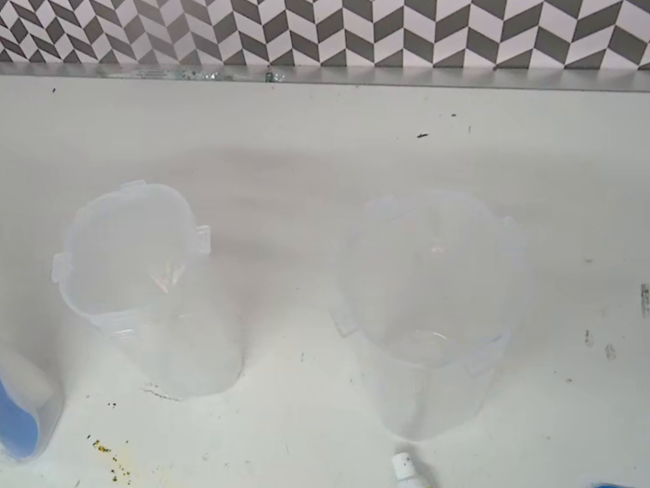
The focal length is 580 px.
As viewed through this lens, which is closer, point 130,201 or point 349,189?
point 130,201

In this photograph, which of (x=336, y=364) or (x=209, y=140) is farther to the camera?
(x=209, y=140)

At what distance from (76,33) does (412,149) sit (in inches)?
13.90

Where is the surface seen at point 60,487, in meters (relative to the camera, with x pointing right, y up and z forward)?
(-0.178, -0.157, 0.359)

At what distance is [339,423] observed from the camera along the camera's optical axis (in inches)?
14.87

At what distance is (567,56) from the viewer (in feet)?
1.614

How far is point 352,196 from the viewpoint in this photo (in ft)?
1.532

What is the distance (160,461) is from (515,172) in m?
0.322

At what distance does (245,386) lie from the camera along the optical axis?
0.390 m

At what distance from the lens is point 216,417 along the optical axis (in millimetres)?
380

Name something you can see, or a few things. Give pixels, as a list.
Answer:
- clear cup (0,403)

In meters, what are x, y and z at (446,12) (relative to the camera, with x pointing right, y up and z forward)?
(0.087, 0.164, 0.480)

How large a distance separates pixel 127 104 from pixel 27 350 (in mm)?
248

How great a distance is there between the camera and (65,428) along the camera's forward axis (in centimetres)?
37.9

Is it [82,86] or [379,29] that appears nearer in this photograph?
[379,29]

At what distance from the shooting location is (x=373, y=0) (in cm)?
48.4

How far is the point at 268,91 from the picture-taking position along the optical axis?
525 millimetres

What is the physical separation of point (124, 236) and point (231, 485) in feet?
0.535
